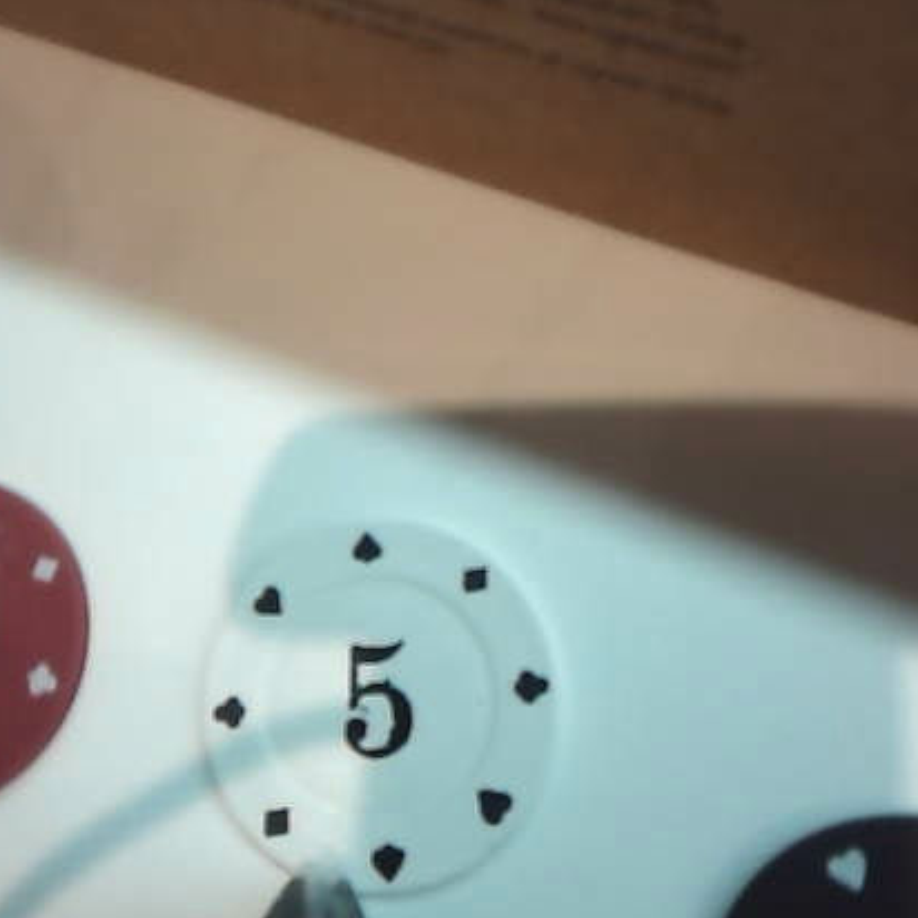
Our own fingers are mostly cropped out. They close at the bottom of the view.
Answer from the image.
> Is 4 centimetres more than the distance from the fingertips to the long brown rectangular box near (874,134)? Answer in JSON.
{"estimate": false}
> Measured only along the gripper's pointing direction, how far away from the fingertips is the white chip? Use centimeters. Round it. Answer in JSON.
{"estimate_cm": 2}
